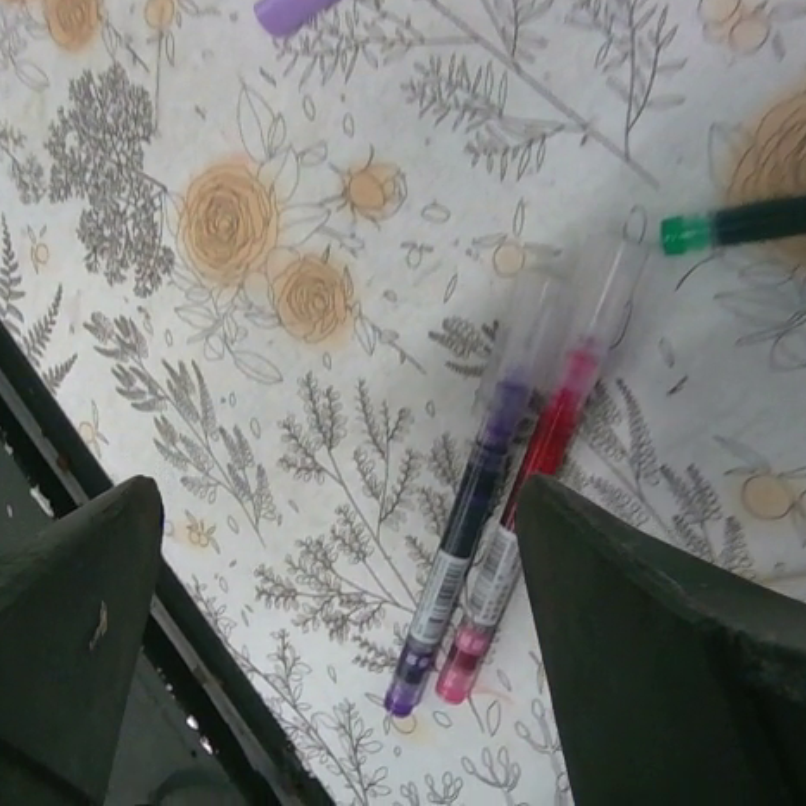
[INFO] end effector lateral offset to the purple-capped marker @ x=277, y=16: Left by 19 mm.
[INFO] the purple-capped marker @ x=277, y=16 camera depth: 228 mm.
